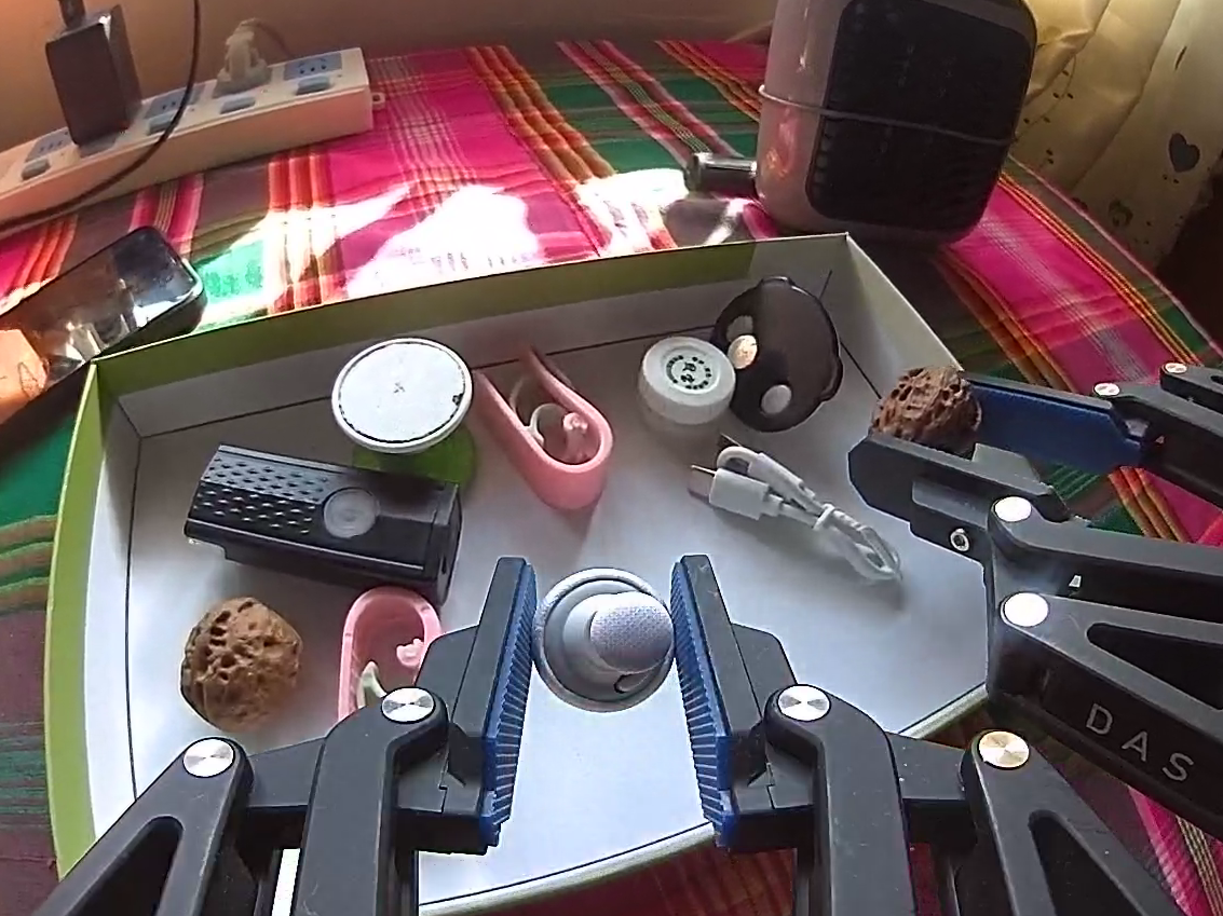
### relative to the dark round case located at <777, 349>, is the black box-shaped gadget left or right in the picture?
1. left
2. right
1

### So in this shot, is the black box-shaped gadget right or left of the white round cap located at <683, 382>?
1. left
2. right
1

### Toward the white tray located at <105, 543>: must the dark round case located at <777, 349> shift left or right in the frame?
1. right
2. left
2

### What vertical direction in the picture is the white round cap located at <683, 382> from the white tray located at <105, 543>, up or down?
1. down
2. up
2

